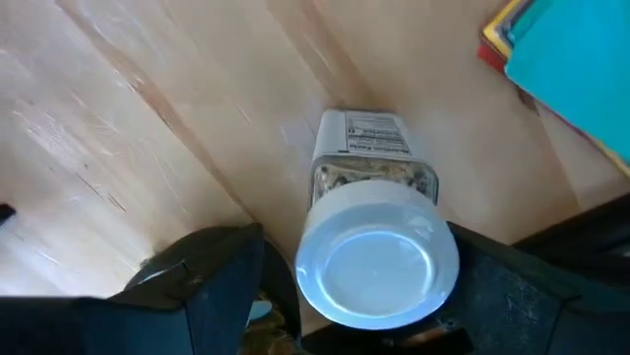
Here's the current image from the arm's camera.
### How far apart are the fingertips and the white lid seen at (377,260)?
3.0 cm

